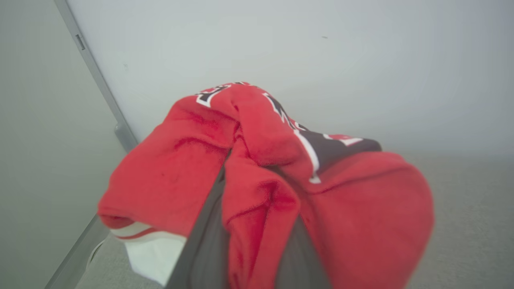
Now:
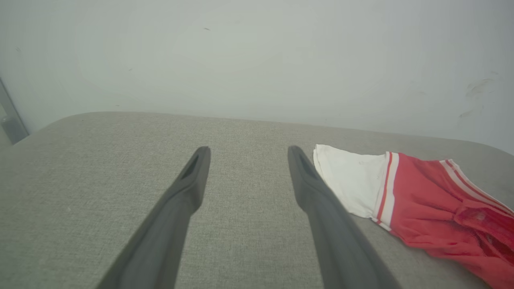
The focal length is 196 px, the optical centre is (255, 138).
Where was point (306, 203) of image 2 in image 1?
moved
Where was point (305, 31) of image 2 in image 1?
[465, 44]
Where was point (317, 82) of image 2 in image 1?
[462, 105]
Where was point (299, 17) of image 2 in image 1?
[462, 27]
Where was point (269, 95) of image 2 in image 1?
[393, 116]
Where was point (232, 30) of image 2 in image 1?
[366, 44]
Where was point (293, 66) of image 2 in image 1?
[435, 86]
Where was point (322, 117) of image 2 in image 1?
[455, 144]
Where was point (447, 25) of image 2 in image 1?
out of view
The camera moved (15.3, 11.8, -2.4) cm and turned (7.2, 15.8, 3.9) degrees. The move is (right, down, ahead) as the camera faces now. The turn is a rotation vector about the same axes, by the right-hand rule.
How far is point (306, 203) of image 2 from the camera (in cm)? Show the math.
Same point in image 1: it moved, so can't triangulate
Estimated depth ≈ 7.9 cm
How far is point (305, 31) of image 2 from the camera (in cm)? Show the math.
Same point in image 1: (465, 44)
Lens distortion: too large to triangulate
Estimated depth ≈ 48.7 cm
